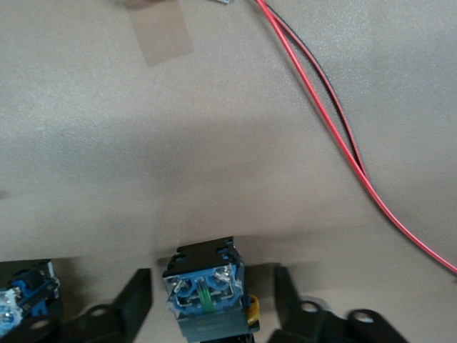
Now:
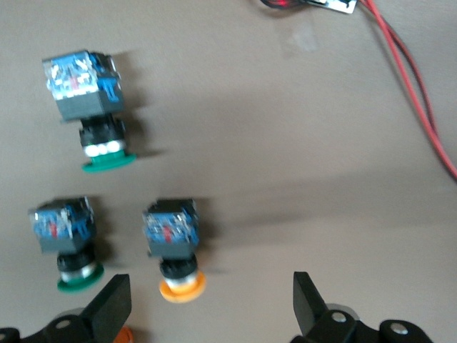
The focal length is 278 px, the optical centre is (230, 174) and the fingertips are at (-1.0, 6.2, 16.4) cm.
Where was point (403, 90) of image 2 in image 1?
[315, 110]
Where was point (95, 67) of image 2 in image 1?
out of view
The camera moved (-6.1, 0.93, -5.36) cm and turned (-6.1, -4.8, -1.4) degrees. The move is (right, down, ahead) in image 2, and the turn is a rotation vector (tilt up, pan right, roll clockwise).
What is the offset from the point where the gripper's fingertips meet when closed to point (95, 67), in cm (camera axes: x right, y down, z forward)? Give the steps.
In image 1: out of view, so can't triangulate
Depth by eye ≈ 17.8 cm
Right of the camera ≈ -8.8 cm
Down from the camera ≈ -6.9 cm
From the fingertips = (right, down, depth) - fingertips = (-8.8, -6.9, 17.8) - (-1.0, 6.2, 16.4) = (-7.8, -13.1, 1.4) cm
Is that point where the fingertips would close? no
